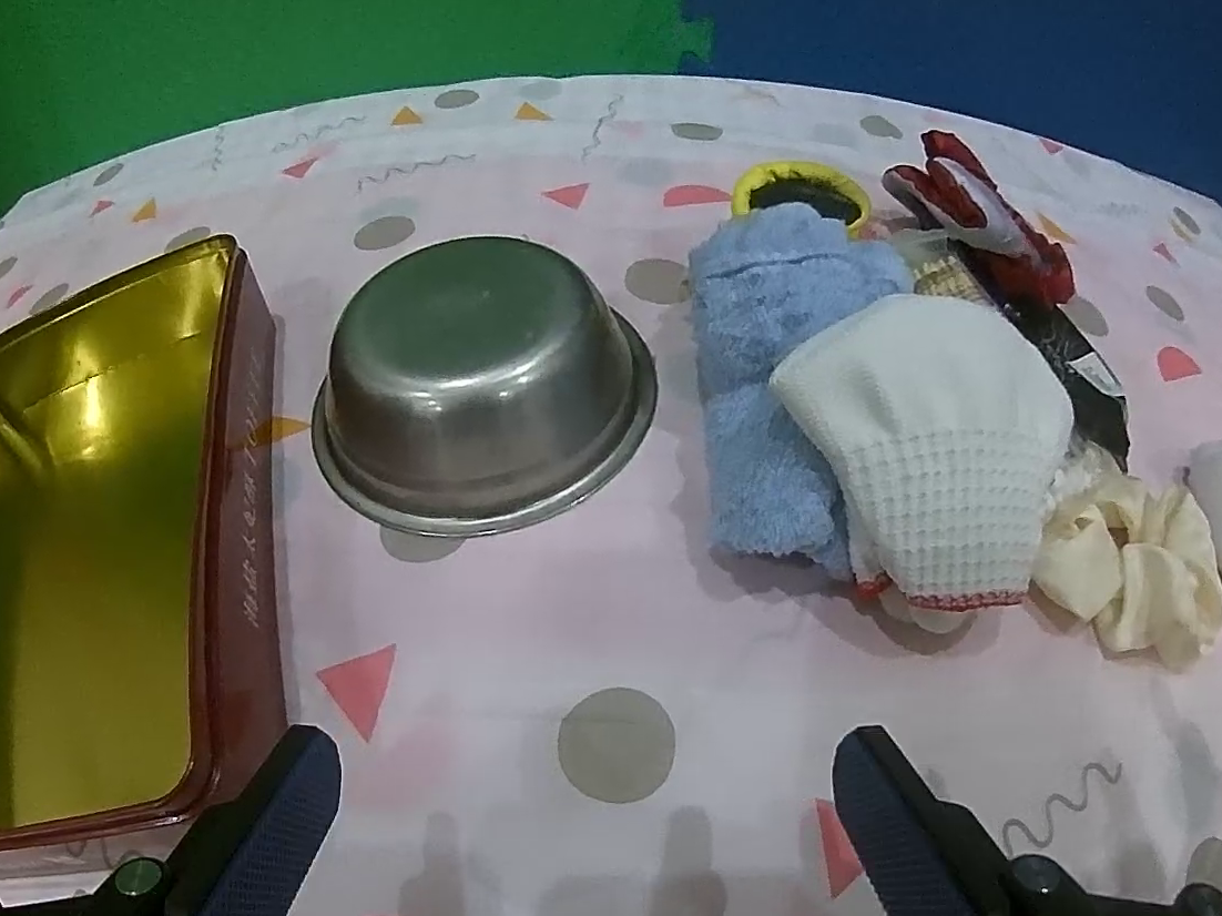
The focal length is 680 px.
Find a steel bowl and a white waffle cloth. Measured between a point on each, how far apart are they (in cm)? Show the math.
Steel bowl: pixel (486, 405), depth ≈ 20.0 cm
White waffle cloth: pixel (924, 449), depth ≈ 15.8 cm
Gap in the image plane ≈ 11.7 cm
Depth gap = 20.0 - 15.8 = 4.2 cm
Straight-line distance = sqrt(gap in the image plane^2 + depth gap^2) = sqrt(11.7^2 + 4.2^2) = 12.4 cm
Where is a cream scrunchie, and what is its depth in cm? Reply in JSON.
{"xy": [1134, 570], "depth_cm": 17.5}
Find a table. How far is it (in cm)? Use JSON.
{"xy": [546, 635], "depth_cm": 19.7}
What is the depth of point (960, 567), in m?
0.16
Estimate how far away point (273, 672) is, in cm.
18.4
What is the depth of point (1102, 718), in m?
0.17
